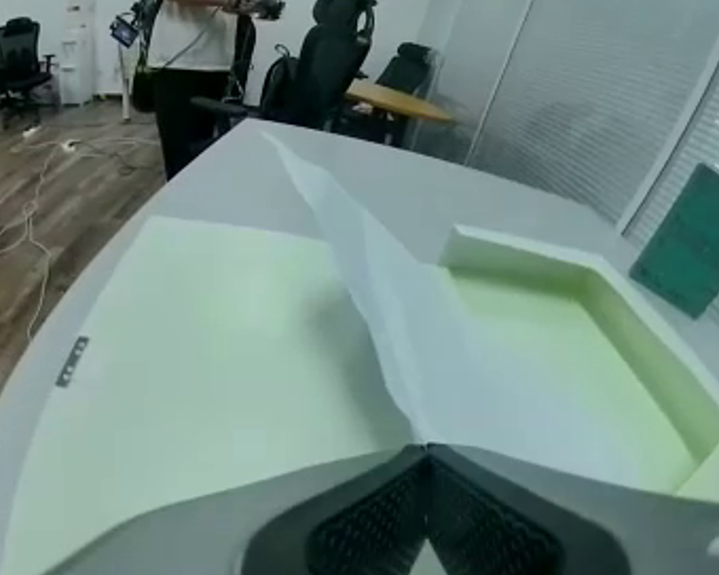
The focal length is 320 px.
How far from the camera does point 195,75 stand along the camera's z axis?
1305 mm

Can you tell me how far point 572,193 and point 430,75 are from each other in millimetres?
2284

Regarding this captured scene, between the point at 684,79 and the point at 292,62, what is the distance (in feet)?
4.049

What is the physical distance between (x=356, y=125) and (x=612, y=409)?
2.909 m

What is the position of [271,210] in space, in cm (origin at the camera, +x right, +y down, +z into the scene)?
(-10.9, -9.4, 39.5)

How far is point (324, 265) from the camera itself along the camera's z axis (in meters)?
0.320

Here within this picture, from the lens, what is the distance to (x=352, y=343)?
0.251 meters

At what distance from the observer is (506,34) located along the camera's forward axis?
1.358m

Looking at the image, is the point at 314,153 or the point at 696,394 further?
the point at 314,153

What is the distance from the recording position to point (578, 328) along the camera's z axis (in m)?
0.285

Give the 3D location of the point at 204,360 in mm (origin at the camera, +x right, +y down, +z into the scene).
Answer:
(-111, 50, 223)

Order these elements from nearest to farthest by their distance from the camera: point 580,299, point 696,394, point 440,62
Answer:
point 696,394, point 580,299, point 440,62

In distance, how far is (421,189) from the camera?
1.743 feet

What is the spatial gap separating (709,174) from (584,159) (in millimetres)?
631

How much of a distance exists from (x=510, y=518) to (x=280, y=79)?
1369 mm

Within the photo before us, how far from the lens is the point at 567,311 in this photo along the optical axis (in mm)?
304

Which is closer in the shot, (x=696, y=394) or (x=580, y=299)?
(x=696, y=394)

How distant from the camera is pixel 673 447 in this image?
0.576 feet

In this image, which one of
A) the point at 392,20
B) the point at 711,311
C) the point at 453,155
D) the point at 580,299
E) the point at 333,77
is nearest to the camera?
the point at 580,299

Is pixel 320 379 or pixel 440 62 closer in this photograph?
pixel 320 379

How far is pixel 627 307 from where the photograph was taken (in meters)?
0.257

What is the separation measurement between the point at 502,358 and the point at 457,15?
292.8 cm

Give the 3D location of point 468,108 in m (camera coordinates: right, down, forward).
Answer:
(0.621, -1.105, 1.735)
